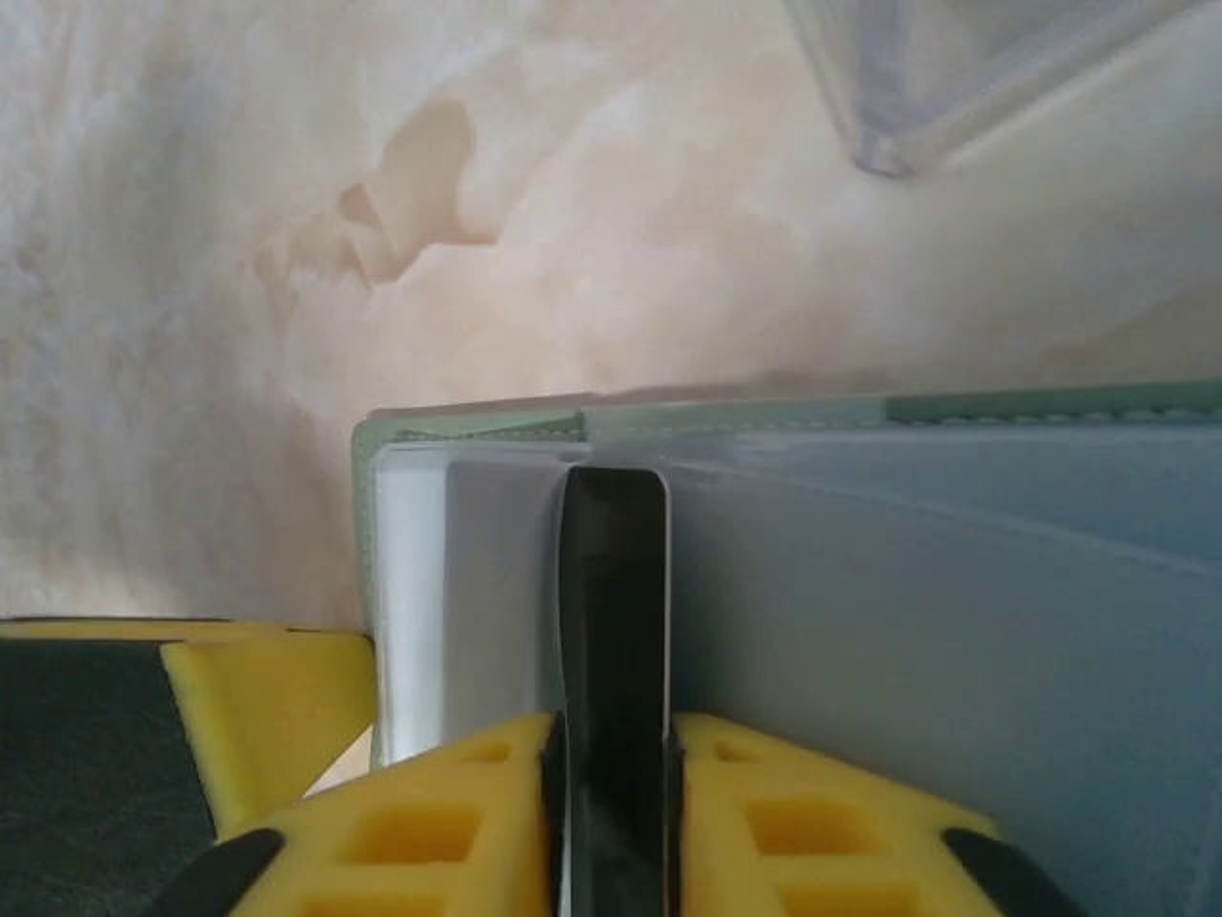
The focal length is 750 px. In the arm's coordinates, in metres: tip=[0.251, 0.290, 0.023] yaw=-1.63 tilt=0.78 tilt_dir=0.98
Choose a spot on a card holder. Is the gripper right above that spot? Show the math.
Card holder: at (478, 423)
Spot straight below the gripper: (616, 750)
Offset right in the picture ≈ -0.040 m
Offset up in the picture ≈ 0.040 m
Picture right, in the arm's axes = (cos(yaw), sin(yaw)) = (cos(-1.63), sin(-1.63)) = (-0.059, -0.998)
Picture up, in the arm's axes = (-sin(yaw), cos(yaw)) = (0.998, -0.059)
Move = offset right · picture right + offset up · picture up = -0.040 · (-0.059, -0.998) + 0.040 · (0.998, -0.059) = (0.042, 0.038) m
New position = tip + move = (0.251, 0.290) + (0.042, 0.038) = (0.293, 0.328) m
Length of the move = √(0.042² + 0.038²) = 0.057 m
Lined up (within 0.02 m)? 0.057 ≥ 0.02, so no
